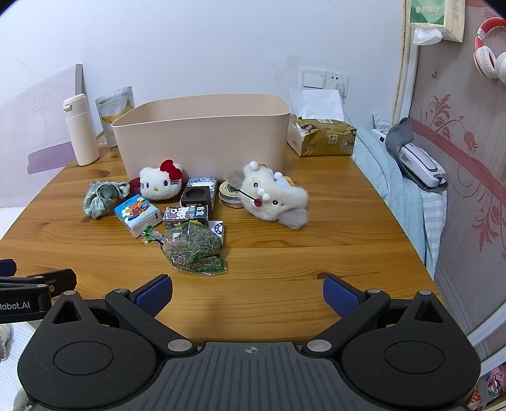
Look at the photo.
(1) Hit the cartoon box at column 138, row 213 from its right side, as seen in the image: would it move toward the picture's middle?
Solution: no
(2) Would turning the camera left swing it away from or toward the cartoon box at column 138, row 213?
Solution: toward
